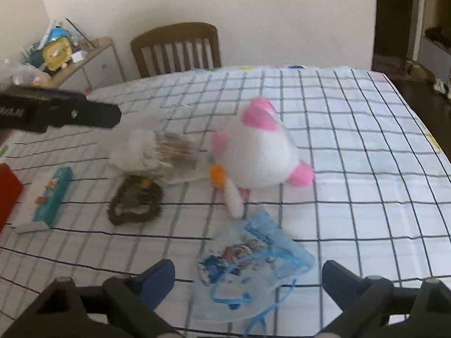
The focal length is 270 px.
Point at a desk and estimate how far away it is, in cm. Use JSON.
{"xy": [364, 157], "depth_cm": 32.5}
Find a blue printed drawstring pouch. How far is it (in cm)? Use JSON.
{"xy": [252, 272], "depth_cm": 22.9}
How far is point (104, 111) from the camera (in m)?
0.164
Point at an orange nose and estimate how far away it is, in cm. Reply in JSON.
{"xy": [217, 176], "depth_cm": 26.8}
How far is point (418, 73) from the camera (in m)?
2.070
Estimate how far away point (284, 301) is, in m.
0.219
